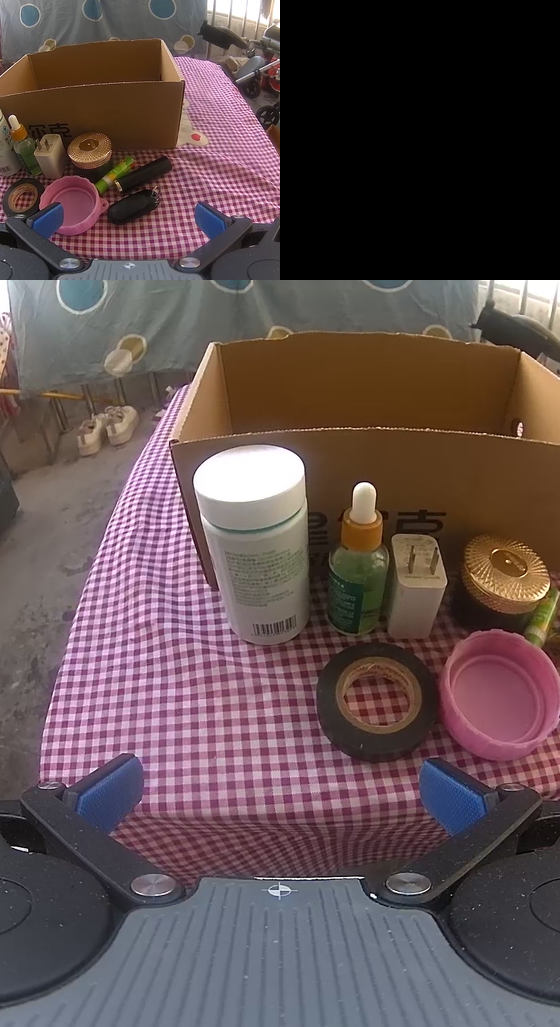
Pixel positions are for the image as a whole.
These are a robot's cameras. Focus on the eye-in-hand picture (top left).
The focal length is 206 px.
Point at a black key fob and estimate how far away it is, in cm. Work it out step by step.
Location: (132, 209)
Endpoints: (107, 219), (158, 195)
Size in the image = √((158 − 107)² + (219 − 195)²) = 56 px
Physical size ≈ 6.4 cm
Distance from the camera = focal length × physical size ÷ size in the image = 206 × 6.4 ÷ 56 = 23.5 cm
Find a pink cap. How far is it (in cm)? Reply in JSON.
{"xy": [74, 204], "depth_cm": 23.5}
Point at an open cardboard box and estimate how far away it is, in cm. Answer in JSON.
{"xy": [104, 110], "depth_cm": 25.0}
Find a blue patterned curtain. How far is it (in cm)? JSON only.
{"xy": [104, 9], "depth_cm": 124.1}
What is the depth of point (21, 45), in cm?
139.3
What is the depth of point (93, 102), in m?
0.241
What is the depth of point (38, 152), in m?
0.241
